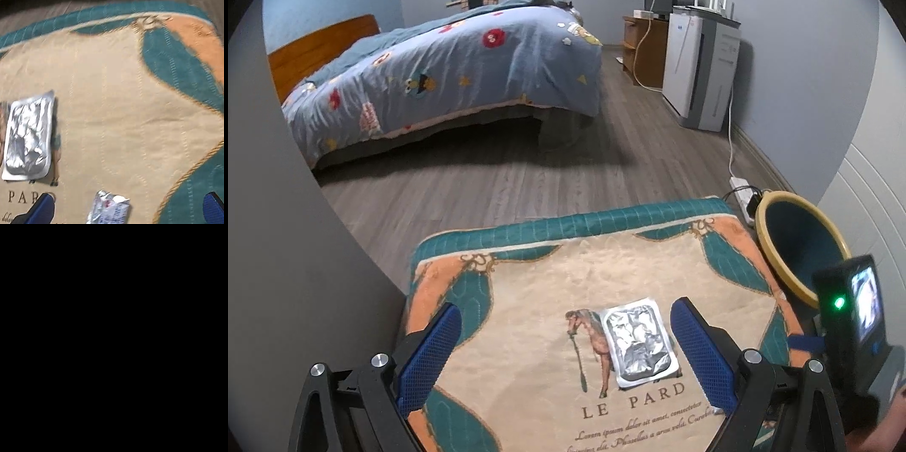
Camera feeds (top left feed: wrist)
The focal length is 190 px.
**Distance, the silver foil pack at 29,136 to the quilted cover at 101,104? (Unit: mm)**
82 mm

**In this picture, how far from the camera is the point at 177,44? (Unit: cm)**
20.3 cm

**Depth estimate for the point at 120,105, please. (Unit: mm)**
187 mm

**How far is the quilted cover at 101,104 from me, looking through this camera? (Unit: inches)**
7.6 in

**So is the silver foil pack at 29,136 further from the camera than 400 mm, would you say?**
no

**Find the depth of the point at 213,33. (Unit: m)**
0.207 m

